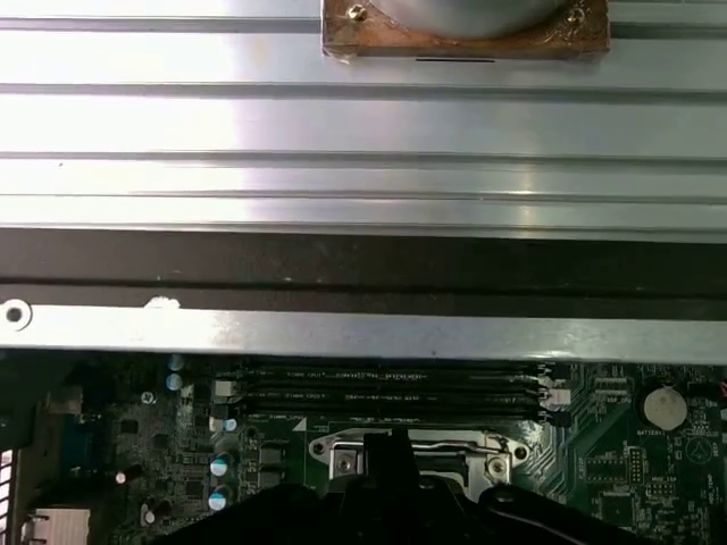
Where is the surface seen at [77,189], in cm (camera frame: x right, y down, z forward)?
(-15.9, -5.0, 25.1)

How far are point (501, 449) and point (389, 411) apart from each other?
0.178 feet

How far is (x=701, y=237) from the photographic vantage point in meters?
0.252

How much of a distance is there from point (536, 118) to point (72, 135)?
0.857 feet

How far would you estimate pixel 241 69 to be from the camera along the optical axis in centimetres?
25.2

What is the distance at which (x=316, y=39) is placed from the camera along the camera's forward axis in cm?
25.2

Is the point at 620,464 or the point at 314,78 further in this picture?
the point at 314,78

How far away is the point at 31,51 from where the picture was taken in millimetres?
251

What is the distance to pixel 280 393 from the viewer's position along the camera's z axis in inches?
8.32

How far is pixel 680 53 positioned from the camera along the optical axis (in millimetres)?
253

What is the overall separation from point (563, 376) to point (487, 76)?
167mm

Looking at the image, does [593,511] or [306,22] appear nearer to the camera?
[593,511]

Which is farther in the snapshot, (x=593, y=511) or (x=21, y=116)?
(x=21, y=116)

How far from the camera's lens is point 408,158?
0.252 meters

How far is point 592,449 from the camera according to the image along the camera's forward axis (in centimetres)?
21.0

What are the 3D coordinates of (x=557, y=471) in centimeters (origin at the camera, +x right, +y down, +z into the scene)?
(9.2, 9.1, 20.9)

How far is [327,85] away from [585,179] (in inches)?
6.08

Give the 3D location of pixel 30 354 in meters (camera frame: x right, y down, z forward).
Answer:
(-0.112, 0.026, 0.151)

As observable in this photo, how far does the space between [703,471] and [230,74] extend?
0.314 meters

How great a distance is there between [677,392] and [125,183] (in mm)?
302

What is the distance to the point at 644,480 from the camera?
209mm
